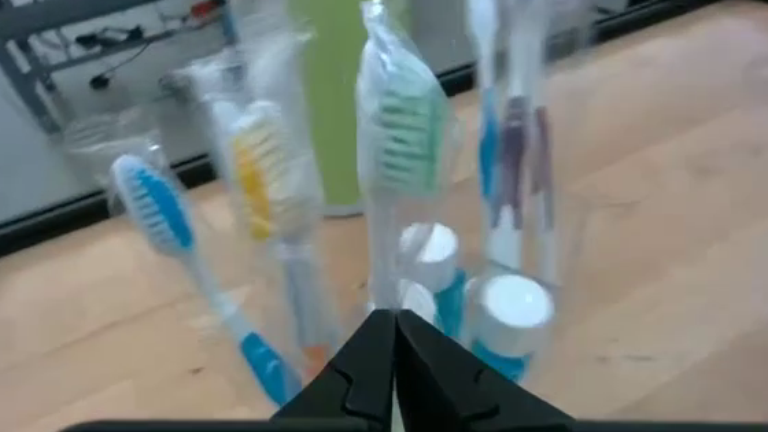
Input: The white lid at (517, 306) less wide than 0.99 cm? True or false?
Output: false
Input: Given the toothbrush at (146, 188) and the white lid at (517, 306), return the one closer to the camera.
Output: the toothbrush
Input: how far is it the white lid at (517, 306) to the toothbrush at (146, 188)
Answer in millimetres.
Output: around 120 mm
